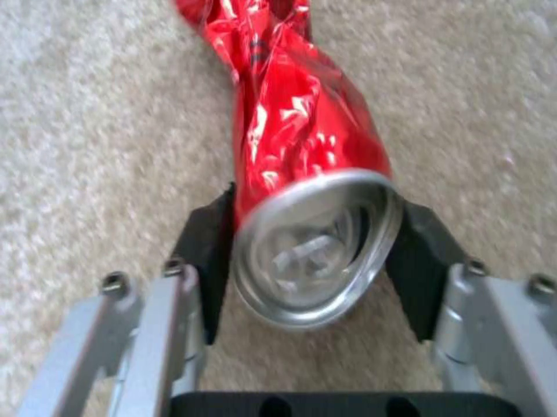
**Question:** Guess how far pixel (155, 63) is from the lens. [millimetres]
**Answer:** 156 millimetres

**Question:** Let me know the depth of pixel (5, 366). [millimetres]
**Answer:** 130 millimetres

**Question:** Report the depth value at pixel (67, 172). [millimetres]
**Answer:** 146 millimetres

